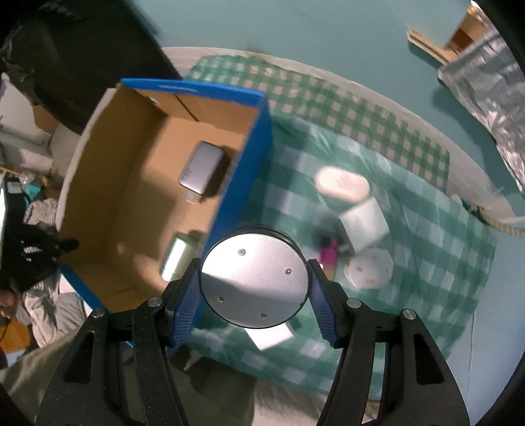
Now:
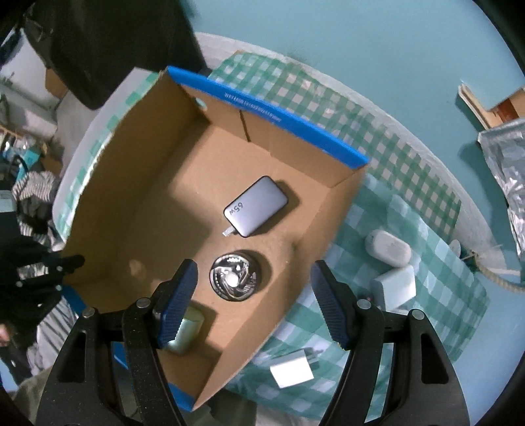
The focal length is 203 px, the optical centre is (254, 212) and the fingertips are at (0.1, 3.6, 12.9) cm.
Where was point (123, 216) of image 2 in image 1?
[108, 205]
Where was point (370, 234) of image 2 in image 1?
[316, 172]
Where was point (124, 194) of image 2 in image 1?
[105, 185]
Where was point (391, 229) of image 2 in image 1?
[342, 166]
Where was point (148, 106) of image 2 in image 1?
[113, 112]
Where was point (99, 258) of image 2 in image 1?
[93, 244]
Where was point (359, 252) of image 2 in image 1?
[313, 194]
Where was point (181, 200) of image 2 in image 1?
[151, 183]
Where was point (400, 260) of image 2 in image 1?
[356, 192]
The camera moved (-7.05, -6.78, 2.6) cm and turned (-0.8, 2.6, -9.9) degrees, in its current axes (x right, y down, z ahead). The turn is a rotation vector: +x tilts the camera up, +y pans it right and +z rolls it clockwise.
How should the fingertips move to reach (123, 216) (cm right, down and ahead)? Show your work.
Same point in image 1: (108, 205)
Lens distortion: too large to triangulate
Estimated depth ≈ 24.3 cm
Right of the camera ≈ -18.5 cm
Down from the camera ≈ 0.5 cm
Offset = (right, down, depth) − fingertips = (-18.5, 0.5, 24.3) − (0.1, 3.6, 12.9) = (-18.6, -3.1, 11.4) cm
Is that point where the fingertips would close? no
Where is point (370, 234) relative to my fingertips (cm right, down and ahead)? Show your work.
Same point in image 1: (316, 172)
Lens distortion: too large to triangulate
Estimated depth ≈ 22.8 cm
Right of the camera ≈ 14.9 cm
Down from the camera ≈ 2.8 cm
Offset = (right, down, depth) − fingertips = (14.9, 2.8, 22.8) − (0.1, 3.6, 12.9) = (14.8, -0.8, 9.9) cm
Is that point where the fingertips would close? no
